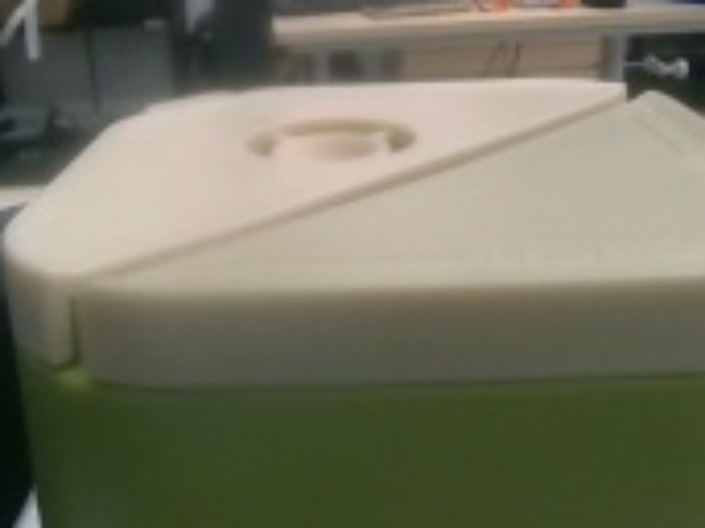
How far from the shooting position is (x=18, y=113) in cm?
300.5

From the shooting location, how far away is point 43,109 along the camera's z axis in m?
3.053

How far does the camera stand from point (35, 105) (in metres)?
3.085

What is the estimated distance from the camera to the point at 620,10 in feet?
4.258

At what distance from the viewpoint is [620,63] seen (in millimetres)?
1703
